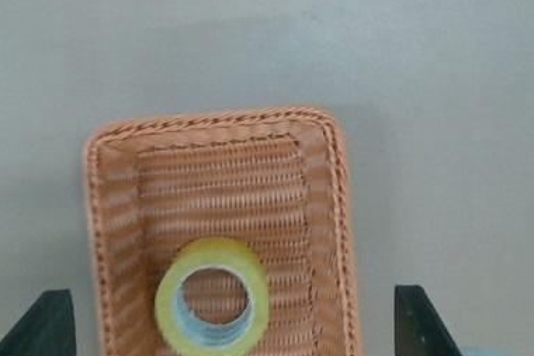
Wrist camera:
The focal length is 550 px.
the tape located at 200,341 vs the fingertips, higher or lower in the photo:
lower
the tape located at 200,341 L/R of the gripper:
left
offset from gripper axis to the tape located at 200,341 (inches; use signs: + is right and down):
[-2.1, 8.5]
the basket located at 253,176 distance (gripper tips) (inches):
15.9
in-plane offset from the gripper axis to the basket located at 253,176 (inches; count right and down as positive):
[-0.1, 2.7]
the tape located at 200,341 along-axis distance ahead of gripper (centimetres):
33.8
